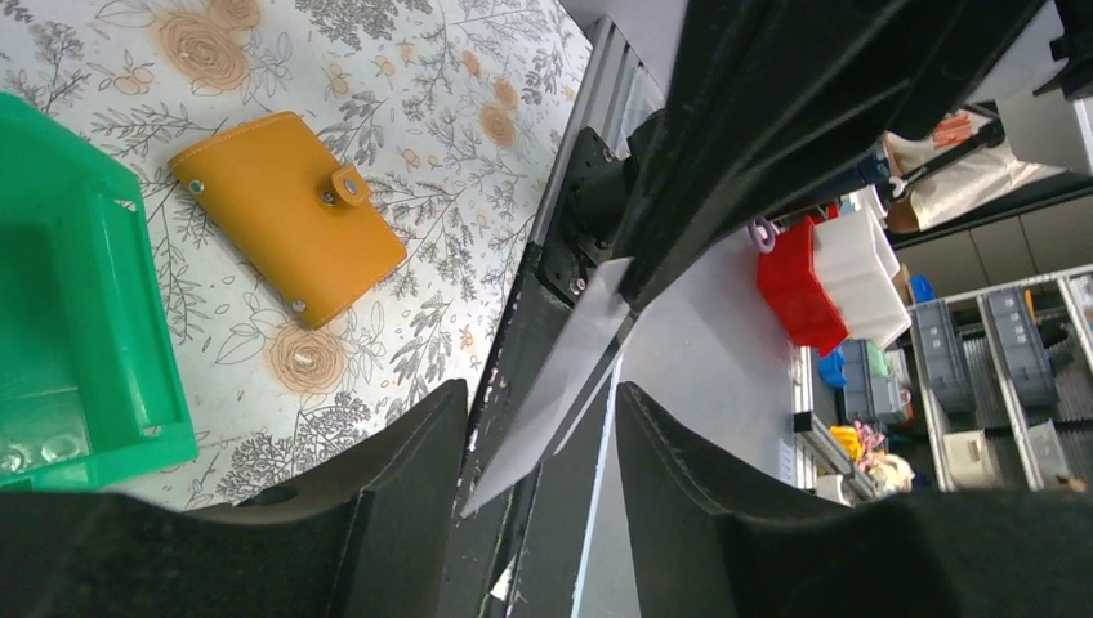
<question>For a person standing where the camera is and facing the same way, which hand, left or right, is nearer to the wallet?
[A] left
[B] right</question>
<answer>[A]</answer>
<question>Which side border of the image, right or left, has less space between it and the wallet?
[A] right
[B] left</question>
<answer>[B]</answer>
